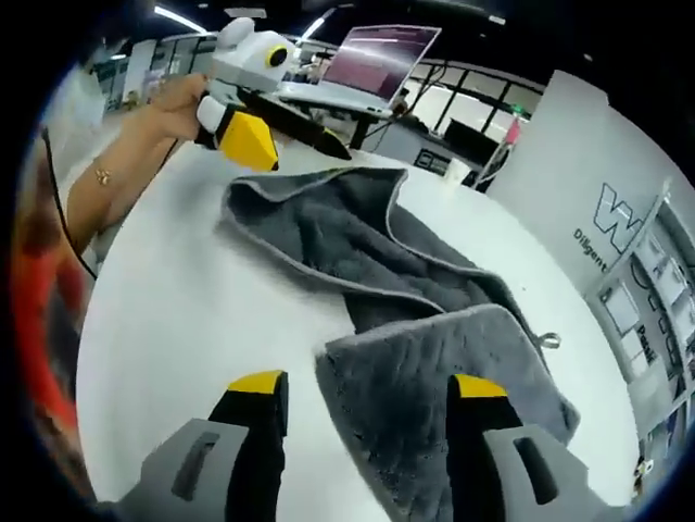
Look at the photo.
<question>Could you work out the distance between the spot at pixel (425,132) and the spot at pixel (297,294) in m? Leave out the unit.</question>
<answer>2.704</answer>
<question>please estimate depth for the spot at pixel (409,397)
(in m) Leave out the unit.</question>
<answer>0.137</answer>
<question>From the camera, how far is the spot at pixel (292,115) in m? Leave out the unit.</question>
<answer>0.202</answer>
<question>Work out how far the spot at pixel (248,368) is from the camera's viewpoint. (in m) Leave out the unit.</question>
<answer>0.123</answer>
<question>Please tell me the depth of the spot at pixel (260,375) as seen from the camera. (in m) Leave out the unit.</question>
<answer>0.094</answer>
<question>Which one is less deep in the scene, the spot at pixel (425,132) or the spot at pixel (297,294)?</question>
<answer>spot at pixel (297,294)</answer>
